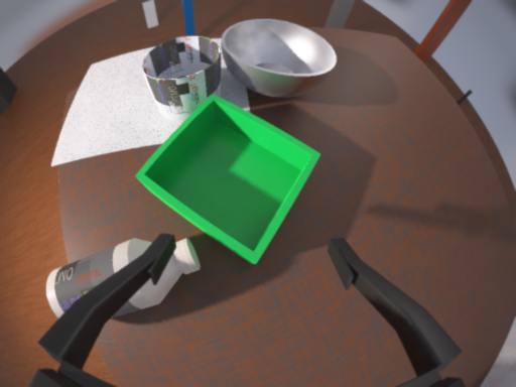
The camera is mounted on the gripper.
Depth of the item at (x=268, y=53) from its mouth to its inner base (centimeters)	6.8
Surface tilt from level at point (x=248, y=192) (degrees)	0
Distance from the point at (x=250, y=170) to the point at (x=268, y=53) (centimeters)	22.4
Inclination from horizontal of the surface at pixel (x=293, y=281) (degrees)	0
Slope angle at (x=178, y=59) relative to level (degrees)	88
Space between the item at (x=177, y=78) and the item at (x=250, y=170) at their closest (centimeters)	1.0
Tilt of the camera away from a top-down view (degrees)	20
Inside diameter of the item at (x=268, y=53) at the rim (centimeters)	15.0
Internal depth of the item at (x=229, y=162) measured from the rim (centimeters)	3.7
